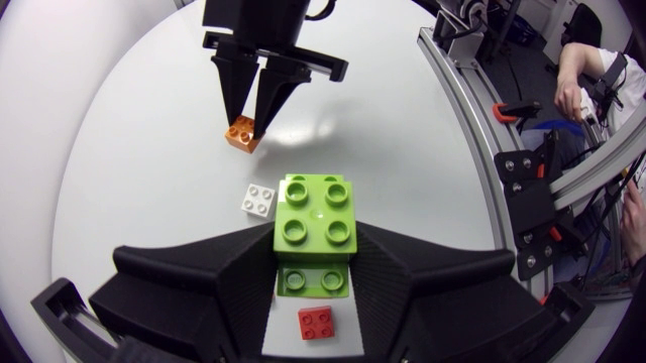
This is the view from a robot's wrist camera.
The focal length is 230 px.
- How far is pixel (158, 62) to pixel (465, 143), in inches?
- Roughly 25.6in.
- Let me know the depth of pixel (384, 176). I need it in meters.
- Roughly 0.259m from the viewpoint.
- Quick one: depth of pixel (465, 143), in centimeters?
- I'd estimate 26.7cm.
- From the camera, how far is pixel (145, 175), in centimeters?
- 28.9cm, roughly.
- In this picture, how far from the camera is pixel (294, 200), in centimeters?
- It's 8.9cm away.
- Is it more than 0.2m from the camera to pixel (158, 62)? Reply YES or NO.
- YES
